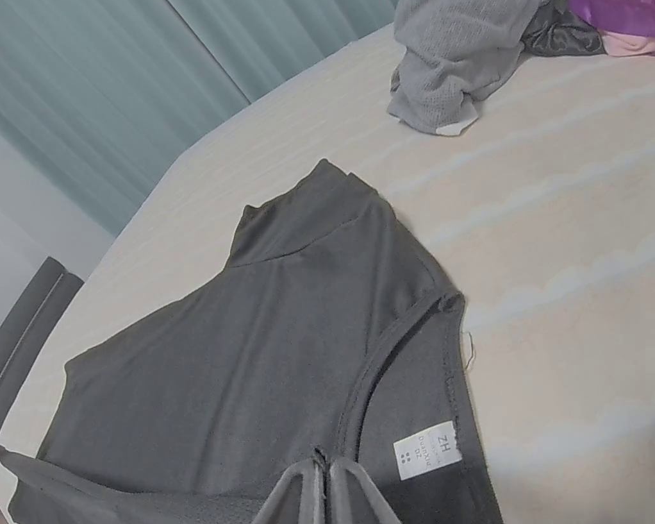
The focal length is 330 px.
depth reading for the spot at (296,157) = 500 mm.
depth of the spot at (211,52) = 1368 mm.
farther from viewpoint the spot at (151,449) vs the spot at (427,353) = The spot at (151,449).
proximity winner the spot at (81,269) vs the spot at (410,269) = The spot at (410,269).
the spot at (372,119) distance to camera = 445 mm.
